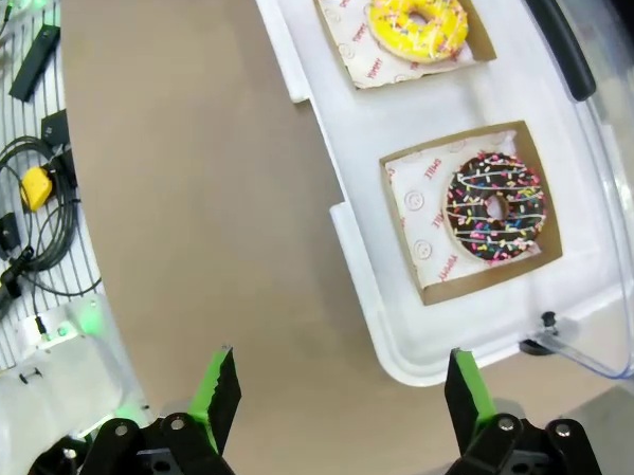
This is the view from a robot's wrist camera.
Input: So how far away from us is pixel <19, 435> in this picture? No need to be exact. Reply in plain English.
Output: Pixel <19, 435> lies at roughly 29cm from the camera.
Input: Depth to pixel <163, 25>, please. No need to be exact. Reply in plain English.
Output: The estimated depth of pixel <163, 25> from the camera is 36cm.
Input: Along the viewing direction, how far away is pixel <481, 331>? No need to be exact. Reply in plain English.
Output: From the lens, pixel <481, 331> is about 33cm away.
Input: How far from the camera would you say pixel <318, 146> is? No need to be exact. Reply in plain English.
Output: Looking through the camera, pixel <318, 146> is about 35cm away.
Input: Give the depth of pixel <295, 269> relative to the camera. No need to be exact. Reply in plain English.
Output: The estimated depth of pixel <295, 269> from the camera is 36cm.
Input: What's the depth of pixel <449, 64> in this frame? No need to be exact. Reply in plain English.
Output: The estimated depth of pixel <449, 64> from the camera is 31cm.
